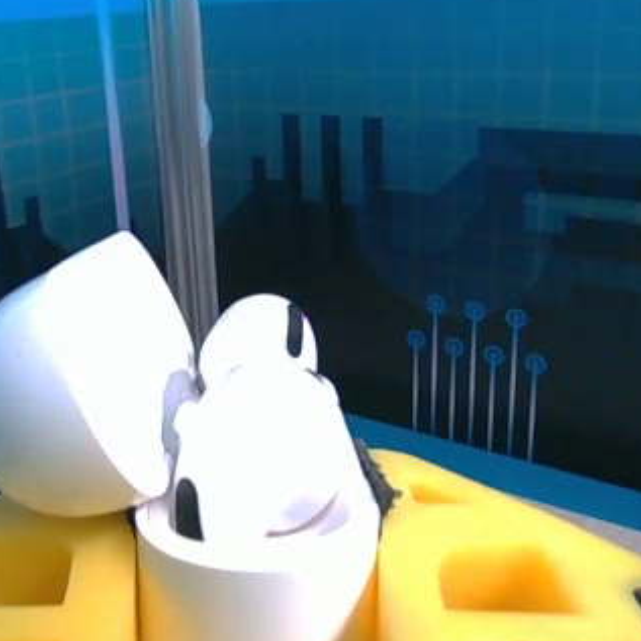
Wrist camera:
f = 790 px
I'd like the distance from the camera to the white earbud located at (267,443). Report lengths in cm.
6.6 centimeters

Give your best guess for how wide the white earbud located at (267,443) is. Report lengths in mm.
15 millimeters

